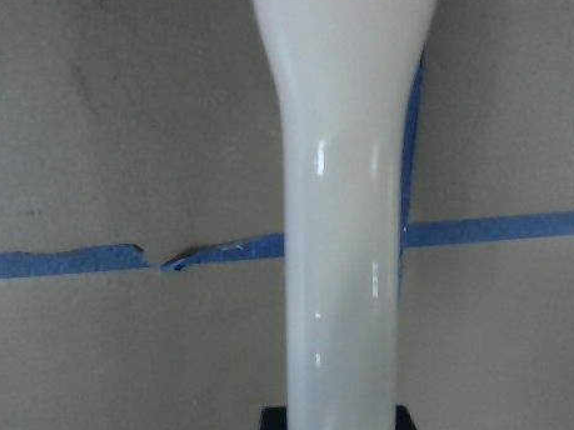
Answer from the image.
### am i right that the point at (518, 395) is further from camera than the point at (131, 226)
yes

### Please report the distance between the lens and the point at (168, 94). Measure in centimetres. Leave out the unit.
16.5

### Guess how far the point at (14, 121) is from the lens. Measure in centimetres. Leave out the unit.
16.5

### i need the depth for the point at (84, 176)
Measure in centimetres. Leave out the unit.
17.5

### Give me the range from the camera to the point at (51, 143). Measure in centimetres. Leave out the unit.
16.9

### What depth would a depth sensor at the camera report for the point at (8, 224) in centimetres? Leave out the unit.
18.1

### How long would a straight line from the point at (168, 94) to the point at (84, 176) be in centimetres? Leave out the unit.
3.7

